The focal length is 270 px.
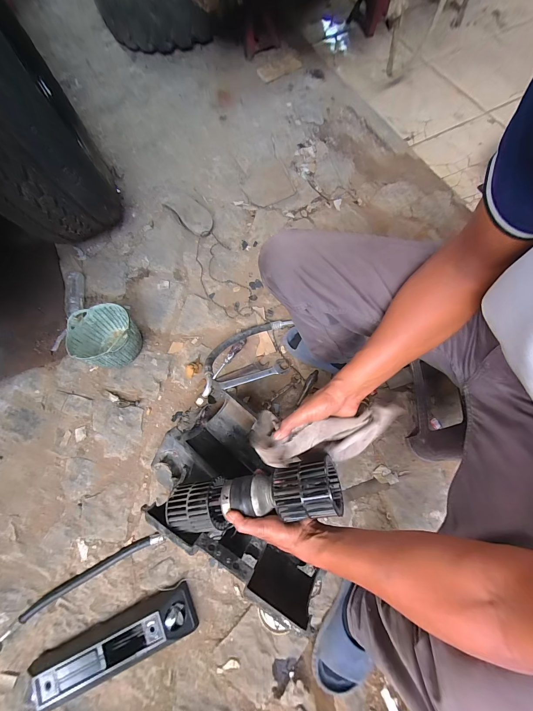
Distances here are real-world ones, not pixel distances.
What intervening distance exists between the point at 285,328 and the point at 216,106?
3.422ft

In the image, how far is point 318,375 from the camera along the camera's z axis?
830 mm

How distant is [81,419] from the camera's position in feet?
2.728

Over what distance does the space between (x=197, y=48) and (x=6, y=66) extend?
3.318 feet

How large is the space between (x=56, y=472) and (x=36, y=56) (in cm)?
122.4

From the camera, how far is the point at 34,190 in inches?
24.39

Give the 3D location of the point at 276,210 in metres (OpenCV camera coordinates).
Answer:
(0.038, -0.558, 1.045)

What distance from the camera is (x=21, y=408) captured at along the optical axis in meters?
0.847

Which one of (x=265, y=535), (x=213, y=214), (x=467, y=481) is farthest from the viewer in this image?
(x=213, y=214)

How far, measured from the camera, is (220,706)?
61.6 centimetres

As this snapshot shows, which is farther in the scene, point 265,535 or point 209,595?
point 209,595

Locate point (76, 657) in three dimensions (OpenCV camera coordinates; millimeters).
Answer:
(-426, 679, 611)

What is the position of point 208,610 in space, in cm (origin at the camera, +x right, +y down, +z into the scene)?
(-14.5, 63.7, 68.0)

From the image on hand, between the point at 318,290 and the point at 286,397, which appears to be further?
the point at 286,397

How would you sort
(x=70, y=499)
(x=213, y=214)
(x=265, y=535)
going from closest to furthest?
1. (x=265, y=535)
2. (x=70, y=499)
3. (x=213, y=214)

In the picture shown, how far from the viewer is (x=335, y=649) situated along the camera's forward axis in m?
0.591

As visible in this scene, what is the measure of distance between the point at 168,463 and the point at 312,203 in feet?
3.334

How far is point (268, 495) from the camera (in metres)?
0.440

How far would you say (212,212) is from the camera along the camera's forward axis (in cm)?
103.0

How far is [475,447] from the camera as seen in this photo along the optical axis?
38.7 cm

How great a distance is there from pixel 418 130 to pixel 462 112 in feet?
0.609

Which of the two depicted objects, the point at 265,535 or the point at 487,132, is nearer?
the point at 265,535

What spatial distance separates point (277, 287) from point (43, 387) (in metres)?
0.862
